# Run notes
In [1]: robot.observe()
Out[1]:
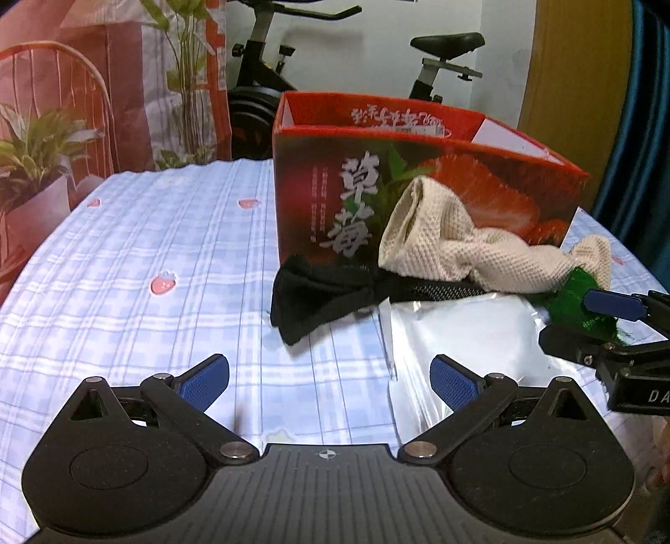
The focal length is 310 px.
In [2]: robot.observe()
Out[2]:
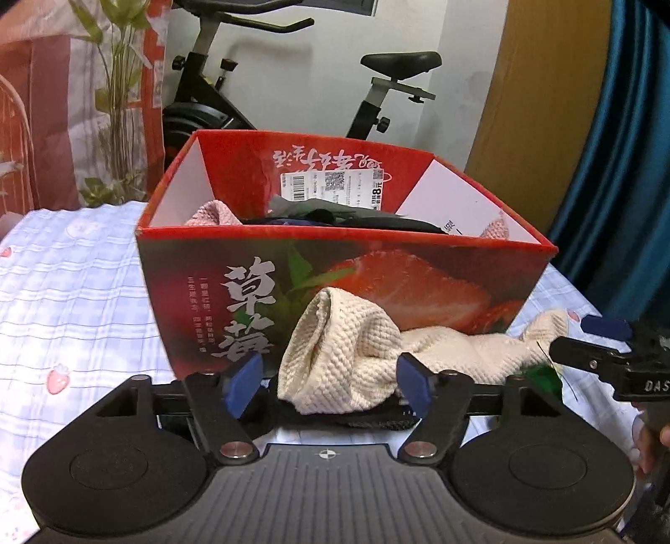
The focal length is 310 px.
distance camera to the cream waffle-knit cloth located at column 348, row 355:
155 mm
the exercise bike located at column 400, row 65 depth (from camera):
712 mm
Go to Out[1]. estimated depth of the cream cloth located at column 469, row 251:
223 mm
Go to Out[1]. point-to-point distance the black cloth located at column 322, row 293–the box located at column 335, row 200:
68 mm
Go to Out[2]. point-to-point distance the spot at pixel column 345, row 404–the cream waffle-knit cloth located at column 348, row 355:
33 mm
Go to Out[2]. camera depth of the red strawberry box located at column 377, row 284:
183 mm
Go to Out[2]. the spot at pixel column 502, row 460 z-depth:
50 mm
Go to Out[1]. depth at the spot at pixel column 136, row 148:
535 mm
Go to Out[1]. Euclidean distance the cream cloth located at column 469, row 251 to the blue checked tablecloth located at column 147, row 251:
303 mm
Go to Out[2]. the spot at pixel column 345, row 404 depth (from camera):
166 mm
